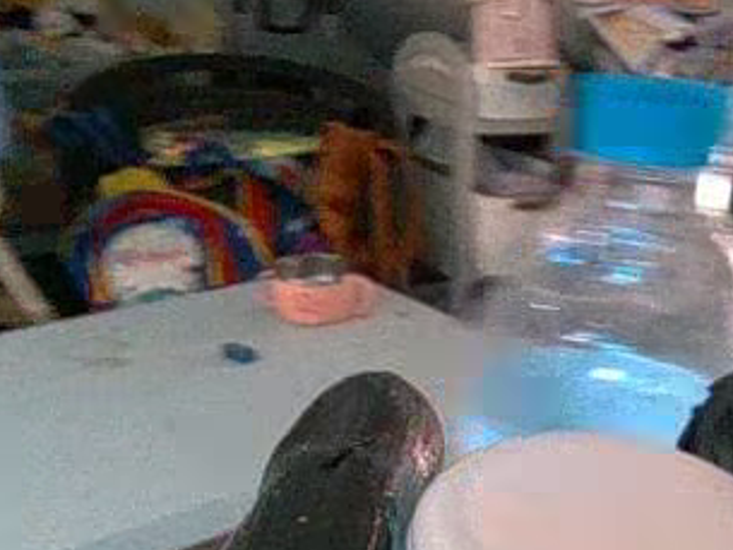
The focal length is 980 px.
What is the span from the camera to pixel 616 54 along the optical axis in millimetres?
1633

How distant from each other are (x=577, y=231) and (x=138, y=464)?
86.4cm

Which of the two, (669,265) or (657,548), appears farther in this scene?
(669,265)

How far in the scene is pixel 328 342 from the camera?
4.133 feet

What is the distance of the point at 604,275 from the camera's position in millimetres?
177

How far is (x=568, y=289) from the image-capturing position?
0.18m

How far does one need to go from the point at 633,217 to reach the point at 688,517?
0.379 ft

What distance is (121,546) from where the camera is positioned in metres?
0.89

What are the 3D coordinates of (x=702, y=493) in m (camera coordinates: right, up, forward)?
(0.025, -0.016, 0.069)

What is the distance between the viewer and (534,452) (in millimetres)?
75

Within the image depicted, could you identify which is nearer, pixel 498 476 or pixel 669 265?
pixel 498 476

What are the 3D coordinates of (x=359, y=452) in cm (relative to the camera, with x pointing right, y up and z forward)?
(-0.1, -1.4, 7.5)

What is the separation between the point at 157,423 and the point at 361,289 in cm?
37.7

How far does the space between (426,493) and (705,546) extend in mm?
21

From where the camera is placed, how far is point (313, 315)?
4.276ft

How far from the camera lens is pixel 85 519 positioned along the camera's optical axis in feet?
2.96

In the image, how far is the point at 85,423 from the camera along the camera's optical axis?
3.451ft

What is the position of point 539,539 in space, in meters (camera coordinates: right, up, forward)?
(0.012, -0.018, 0.065)

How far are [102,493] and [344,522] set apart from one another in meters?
0.93
